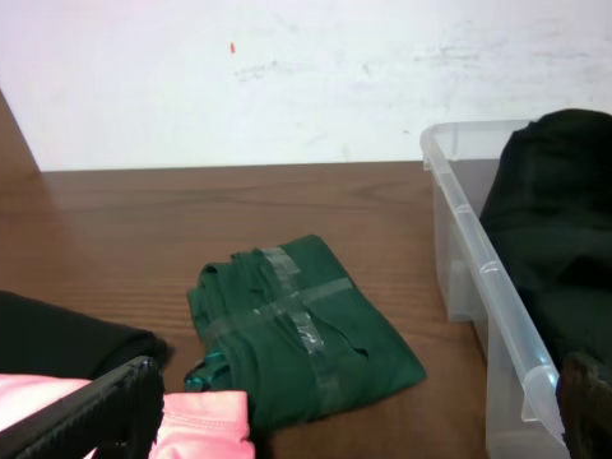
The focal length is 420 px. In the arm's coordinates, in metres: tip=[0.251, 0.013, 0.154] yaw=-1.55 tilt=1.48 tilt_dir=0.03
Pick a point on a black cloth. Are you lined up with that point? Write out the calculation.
Black cloth: pixel (28, 334)
Going straight down, the gripper lands: below the picture
Offset right in the picture ≈ -0.227 m
Offset up in the picture ≈ 0.140 m
Picture right, in the arm's axes = (cos(yaw), sin(yaw)) = (cos(-1.55), sin(-1.55)) = (0.021, -1.000)
Picture up, in the arm's axes = (-sin(yaw), cos(yaw)) = (1.000, 0.021)
Move = offset right * picture right + offset up * picture up = -0.227 * (0.021, -1.000) + 0.140 * (1.000, 0.021) = (0.135, 0.230) m
Goal = tip + move = (0.251, 0.013) + (0.135, 0.230) = (0.386, 0.243) m
Distance to move = sqrt(0.135^2 + 0.230^2) = 0.267 m
Lined up (within 0.02 m)? 0.267 >= 0.02, so no
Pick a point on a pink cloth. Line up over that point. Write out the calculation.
Pink cloth: pixel (202, 427)
Going straight down, the gripper lands: below the picture
Offset right in the picture ≈ -0.078 m
Offset up in the picture ≈ 0.060 m
Picture right, in the arm's axes = (cos(yaw), sin(yaw)) = (cos(-1.55), sin(-1.55)) = (0.021, -1.000)
Picture up, in the arm's axes = (-sin(yaw), cos(yaw)) = (1.000, 0.021)
Move = offset right * picture right + offset up * picture up = -0.078 * (0.021, -1.000) + 0.060 * (1.000, 0.021) = (0.058, 0.079) m
Goal = tip + move = (0.251, 0.013) + (0.058, 0.079) = (0.309, 0.092) m
Distance to move = sqrt(0.058^2 + 0.079^2) = 0.098 m
Lined up to begin with (within 0.02 m)? 0.098 >= 0.02, so no
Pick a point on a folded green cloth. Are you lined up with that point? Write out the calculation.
Folded green cloth: pixel (304, 324)
Going straight down, the gripper lands: below the picture
Offset right in the picture ≈ -0.036 m
Offset up in the picture ≈ 0.141 m
Picture right, in the arm's axes = (cos(yaw), sin(yaw)) = (cos(-1.55), sin(-1.55)) = (0.021, -1.000)
Picture up, in the arm's axes = (-sin(yaw), cos(yaw)) = (1.000, 0.021)
Move = offset right * picture right + offset up * picture up = -0.036 * (0.021, -1.000) + 0.141 * (1.000, 0.021) = (0.140, 0.039) m
Goal = tip + move = (0.251, 0.013) + (0.140, 0.039) = (0.391, 0.052) m
Distance to move = sqrt(0.140^2 + 0.039^2) = 0.145 m
Lined up (within 0.02 m)? 0.145 >= 0.02, so no
